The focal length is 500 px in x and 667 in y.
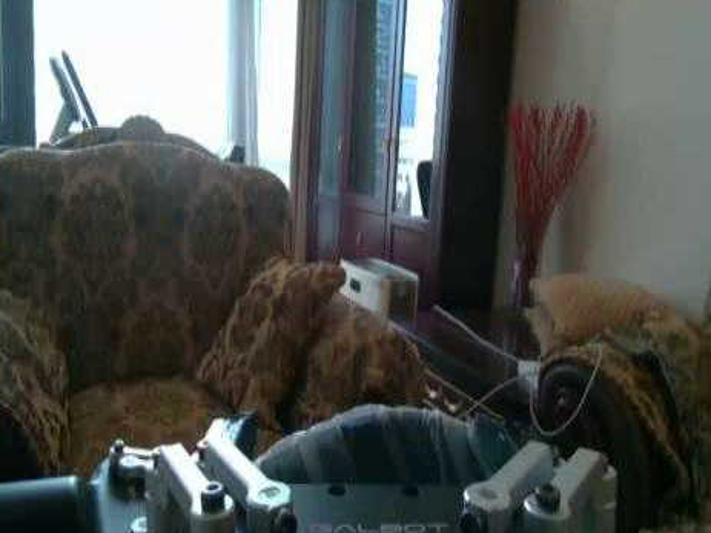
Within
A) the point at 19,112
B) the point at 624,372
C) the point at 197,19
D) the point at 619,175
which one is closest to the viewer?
the point at 624,372

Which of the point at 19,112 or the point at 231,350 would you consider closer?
the point at 231,350

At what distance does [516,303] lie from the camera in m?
2.36

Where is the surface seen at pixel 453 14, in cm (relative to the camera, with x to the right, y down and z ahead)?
(47.5, -91.7, 243.6)

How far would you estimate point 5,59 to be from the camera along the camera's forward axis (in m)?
3.02

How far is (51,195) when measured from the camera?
142.1 cm

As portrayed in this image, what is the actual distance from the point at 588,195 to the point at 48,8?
10.730ft

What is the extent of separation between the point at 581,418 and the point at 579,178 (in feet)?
4.25

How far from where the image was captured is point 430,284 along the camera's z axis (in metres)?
2.60

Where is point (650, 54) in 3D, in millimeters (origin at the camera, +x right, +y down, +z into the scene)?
(1201, -648, 2069)

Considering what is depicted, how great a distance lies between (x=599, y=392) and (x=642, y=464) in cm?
14.9

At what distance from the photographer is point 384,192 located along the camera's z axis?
2.98m

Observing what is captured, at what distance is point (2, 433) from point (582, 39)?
2.44m

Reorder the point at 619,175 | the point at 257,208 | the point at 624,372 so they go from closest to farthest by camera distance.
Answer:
the point at 624,372 < the point at 257,208 < the point at 619,175

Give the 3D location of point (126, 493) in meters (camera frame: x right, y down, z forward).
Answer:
(-0.122, 0.091, 0.261)

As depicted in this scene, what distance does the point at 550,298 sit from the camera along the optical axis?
1.89 metres

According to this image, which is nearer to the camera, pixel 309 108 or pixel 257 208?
pixel 257 208

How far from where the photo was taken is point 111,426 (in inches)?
49.18

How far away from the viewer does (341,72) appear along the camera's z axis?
344.7 centimetres

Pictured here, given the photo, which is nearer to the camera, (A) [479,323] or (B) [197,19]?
(A) [479,323]

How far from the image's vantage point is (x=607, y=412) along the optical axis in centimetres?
124.3

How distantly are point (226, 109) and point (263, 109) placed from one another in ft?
0.91

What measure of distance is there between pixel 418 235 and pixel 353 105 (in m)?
0.96
